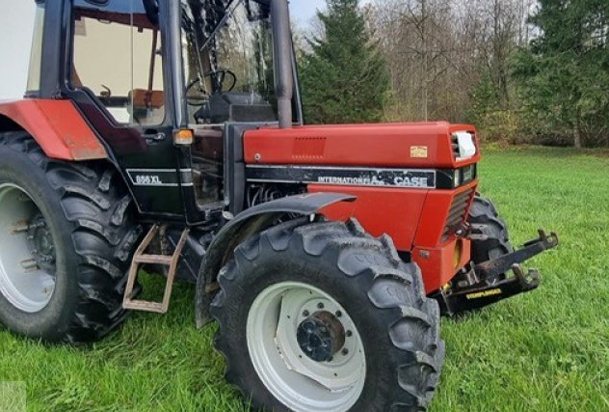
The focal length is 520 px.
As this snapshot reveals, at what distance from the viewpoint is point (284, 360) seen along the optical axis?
235 centimetres

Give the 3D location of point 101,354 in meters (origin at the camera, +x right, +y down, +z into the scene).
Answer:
(-1.13, 0.83, 2.87)

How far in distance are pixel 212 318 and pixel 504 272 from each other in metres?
1.72

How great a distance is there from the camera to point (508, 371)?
2572 mm

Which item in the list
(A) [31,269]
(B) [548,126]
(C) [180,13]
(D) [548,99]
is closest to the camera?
(C) [180,13]

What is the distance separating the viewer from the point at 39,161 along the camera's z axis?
2.86 m

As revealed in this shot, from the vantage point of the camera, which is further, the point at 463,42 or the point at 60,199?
the point at 463,42

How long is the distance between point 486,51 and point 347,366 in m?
24.9

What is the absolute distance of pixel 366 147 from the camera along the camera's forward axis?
2.57m

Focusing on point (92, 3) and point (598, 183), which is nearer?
point (92, 3)

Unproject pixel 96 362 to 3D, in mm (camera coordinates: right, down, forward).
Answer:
(-1120, 841, 2777)

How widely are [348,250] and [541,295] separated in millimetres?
2129

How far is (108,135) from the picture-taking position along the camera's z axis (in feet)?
9.73

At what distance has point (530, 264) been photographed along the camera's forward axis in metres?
4.27

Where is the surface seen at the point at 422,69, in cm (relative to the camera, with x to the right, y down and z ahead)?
(509, -587, 2225)

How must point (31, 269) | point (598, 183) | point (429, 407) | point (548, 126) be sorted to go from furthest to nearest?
point (548, 126)
point (598, 183)
point (31, 269)
point (429, 407)

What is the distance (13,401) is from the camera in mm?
2425

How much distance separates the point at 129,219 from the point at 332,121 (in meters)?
19.3

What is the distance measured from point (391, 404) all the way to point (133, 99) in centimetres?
210

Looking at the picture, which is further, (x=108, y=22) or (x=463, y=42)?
(x=463, y=42)

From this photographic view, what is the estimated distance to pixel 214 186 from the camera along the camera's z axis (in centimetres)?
297

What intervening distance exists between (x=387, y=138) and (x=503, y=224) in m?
1.30

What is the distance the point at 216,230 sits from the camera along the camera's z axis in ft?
9.74
